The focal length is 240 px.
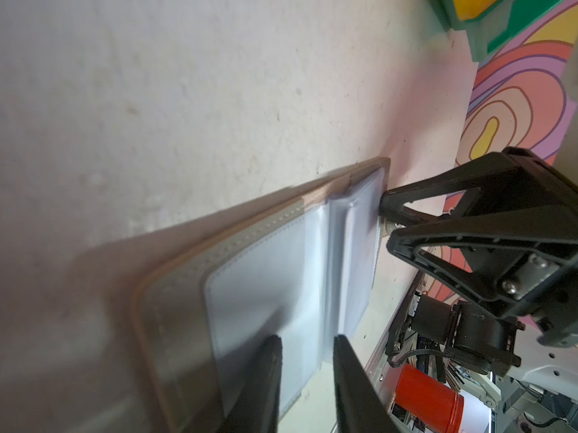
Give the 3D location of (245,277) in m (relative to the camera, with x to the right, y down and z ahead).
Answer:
(-0.013, 0.018, 0.077)

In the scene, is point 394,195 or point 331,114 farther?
point 394,195

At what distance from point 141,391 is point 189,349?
13mm

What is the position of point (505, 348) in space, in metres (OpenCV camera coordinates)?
(0.291, 0.166, 0.307)

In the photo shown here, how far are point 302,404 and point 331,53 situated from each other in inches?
7.00

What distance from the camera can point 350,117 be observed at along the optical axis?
0.347ft

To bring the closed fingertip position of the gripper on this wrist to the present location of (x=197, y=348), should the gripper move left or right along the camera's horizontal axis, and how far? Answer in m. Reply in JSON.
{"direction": "left", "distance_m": 0.031}

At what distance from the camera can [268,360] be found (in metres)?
0.08

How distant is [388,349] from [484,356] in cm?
12.6

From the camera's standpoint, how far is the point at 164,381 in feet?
0.21

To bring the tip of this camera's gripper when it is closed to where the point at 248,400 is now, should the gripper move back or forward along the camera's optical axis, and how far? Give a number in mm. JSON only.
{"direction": "back", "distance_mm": 29}

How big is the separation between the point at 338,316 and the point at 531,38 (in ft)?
2.18

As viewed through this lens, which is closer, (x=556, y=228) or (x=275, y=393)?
(x=275, y=393)

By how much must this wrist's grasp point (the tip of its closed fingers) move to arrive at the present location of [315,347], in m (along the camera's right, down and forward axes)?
(0.008, 0.015, 0.034)

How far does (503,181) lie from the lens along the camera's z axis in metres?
0.14

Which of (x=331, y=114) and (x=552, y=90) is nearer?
(x=331, y=114)

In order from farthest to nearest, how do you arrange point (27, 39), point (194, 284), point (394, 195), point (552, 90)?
point (552, 90) → point (394, 195) → point (194, 284) → point (27, 39)

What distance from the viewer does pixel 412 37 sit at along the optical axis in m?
0.14

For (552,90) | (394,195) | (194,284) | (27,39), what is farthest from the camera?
(552,90)

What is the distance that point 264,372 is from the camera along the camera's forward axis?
7.5 centimetres

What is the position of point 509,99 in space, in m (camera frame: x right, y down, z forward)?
(0.469, -0.233, 0.477)

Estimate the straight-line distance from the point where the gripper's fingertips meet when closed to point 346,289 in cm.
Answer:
3.9

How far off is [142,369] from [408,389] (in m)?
0.81

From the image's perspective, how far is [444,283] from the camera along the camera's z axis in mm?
139

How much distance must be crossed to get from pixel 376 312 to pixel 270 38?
0.844 feet

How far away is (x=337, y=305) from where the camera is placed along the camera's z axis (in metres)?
0.12

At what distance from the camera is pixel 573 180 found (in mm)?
123
